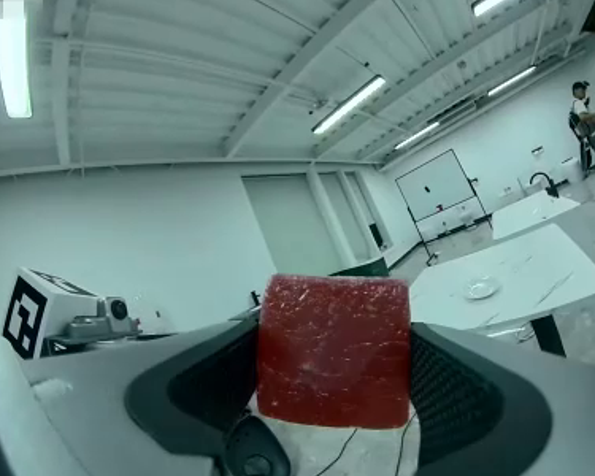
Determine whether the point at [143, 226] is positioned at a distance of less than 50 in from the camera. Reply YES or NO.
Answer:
NO
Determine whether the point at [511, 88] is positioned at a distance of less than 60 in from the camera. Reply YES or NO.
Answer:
NO
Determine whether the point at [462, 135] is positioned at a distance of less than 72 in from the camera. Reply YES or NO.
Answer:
NO
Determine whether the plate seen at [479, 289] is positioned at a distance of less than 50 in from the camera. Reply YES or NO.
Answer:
YES
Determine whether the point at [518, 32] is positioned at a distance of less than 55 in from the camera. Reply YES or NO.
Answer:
NO
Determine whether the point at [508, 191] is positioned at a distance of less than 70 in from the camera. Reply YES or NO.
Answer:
NO
